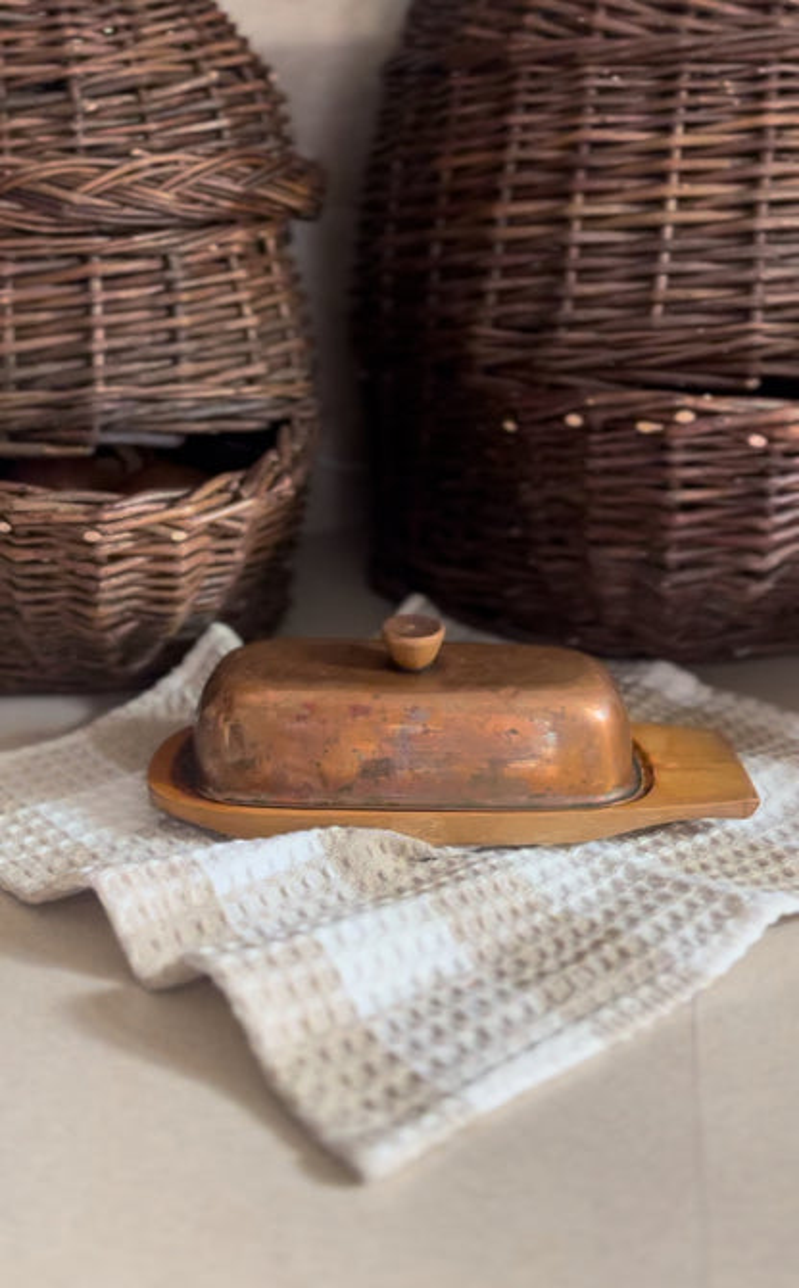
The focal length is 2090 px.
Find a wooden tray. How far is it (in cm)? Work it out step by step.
Pixel: (661, 799)
Endpoints: (160, 805), (753, 787)
Size in the image = √((753 - 160)² + (805 - 787)²) = 593 px
Actual size ≈ 24.0 cm
Distance from the camera = focal length · actual size / size in the image = 2090 · 24.0 / 593 = 84.6 cm
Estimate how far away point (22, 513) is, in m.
0.91
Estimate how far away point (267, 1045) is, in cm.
72.2
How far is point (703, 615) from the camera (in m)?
1.01
